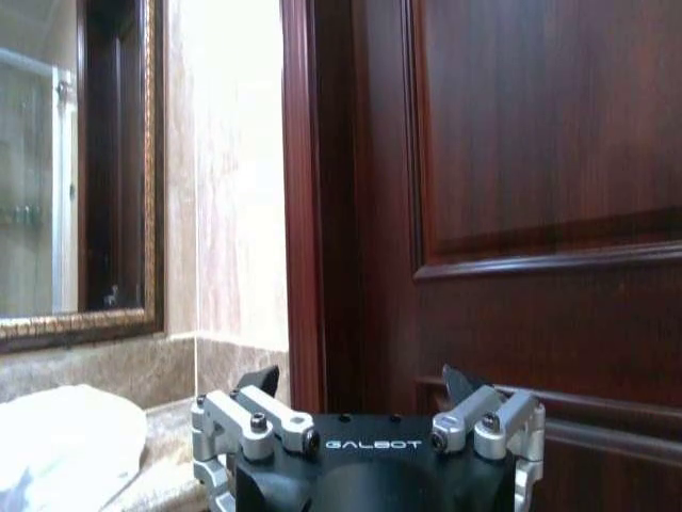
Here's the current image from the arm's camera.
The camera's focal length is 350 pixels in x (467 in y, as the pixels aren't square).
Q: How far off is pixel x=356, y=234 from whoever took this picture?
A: 674 millimetres
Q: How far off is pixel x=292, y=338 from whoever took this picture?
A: 618 millimetres
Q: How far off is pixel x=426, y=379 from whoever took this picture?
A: 573 millimetres
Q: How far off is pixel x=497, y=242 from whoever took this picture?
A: 511 millimetres
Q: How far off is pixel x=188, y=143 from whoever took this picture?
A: 909 millimetres
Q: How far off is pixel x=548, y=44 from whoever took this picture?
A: 475 millimetres
